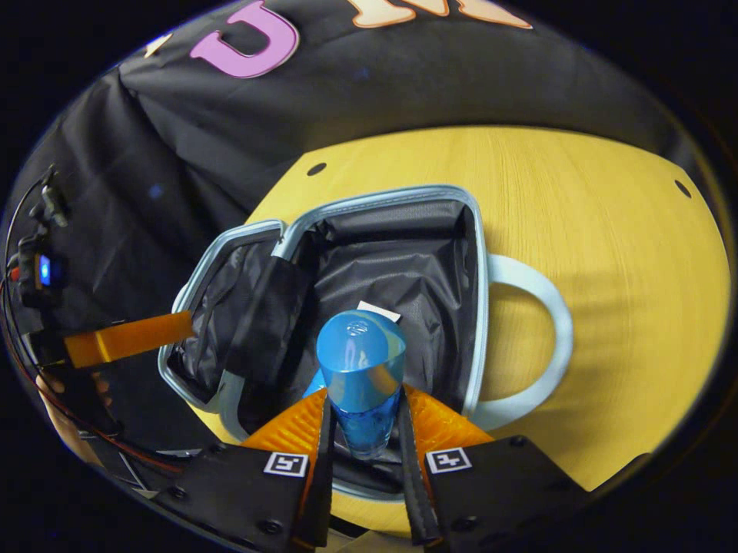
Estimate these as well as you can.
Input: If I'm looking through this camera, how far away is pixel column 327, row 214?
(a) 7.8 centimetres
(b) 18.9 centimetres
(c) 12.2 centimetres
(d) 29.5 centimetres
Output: (d)
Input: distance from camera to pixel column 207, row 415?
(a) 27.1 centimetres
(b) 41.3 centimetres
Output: (a)
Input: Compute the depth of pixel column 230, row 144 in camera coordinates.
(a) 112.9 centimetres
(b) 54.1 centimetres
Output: (b)
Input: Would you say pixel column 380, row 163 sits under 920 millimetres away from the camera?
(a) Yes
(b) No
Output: (a)
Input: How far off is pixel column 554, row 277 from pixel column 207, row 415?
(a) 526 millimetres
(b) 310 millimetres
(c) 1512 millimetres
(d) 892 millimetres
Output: (a)
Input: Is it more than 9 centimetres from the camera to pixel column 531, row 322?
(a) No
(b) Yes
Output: (b)
